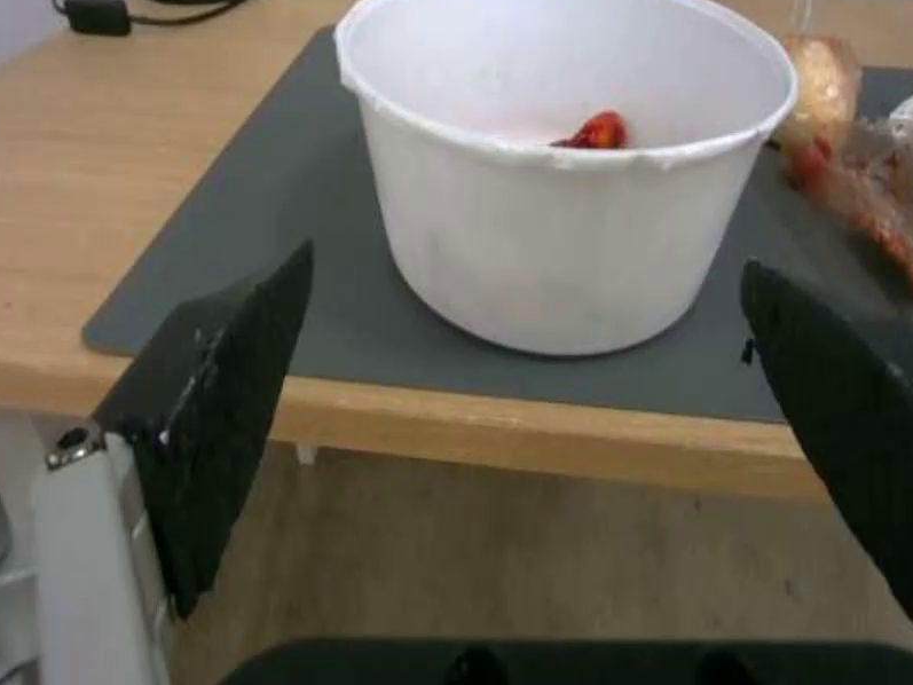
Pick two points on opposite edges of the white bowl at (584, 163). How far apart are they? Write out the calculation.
Actual span ≈ 20.3 cm
Opposite edges: (336, 37), (723, 234)
Span in pixels = √((723 − 336)² + (234 − 37)²) = 434 px
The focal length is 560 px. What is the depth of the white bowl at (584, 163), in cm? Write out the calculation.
Distance from the camera = focal length × actual span ÷ span in pixels = 560 × 20.3 ÷ 434 = 26.2 cm
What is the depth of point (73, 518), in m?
0.066
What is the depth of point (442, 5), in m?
0.378
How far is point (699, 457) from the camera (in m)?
0.254
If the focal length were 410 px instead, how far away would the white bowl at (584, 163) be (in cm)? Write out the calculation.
Distance from the camera = focal length × actual span ÷ span in pixels = 410 × 20.3 ÷ 434 = 19.2 cm
